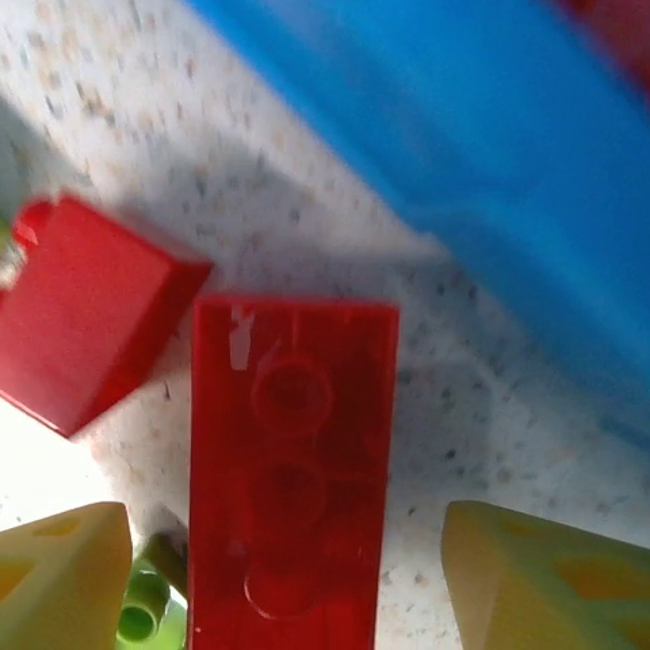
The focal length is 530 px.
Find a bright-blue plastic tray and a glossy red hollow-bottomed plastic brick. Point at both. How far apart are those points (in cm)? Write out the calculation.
Bright-blue plastic tray: at (481, 115), depth ≈ 4.5 cm
Glossy red hollow-bottomed plastic brick: at (294, 375), depth ≈ 8.3 cm
Difference across the image ≈ 2.9 cm
Depth difference = 8.3 - 4.5 = 3.8 cm
Total distance = √(difference across the image² + depth difference²) = √(2.9² + 3.8²) = 4.8 cm
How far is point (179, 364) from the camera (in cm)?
10.7
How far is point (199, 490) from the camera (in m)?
0.09
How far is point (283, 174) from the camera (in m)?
0.10
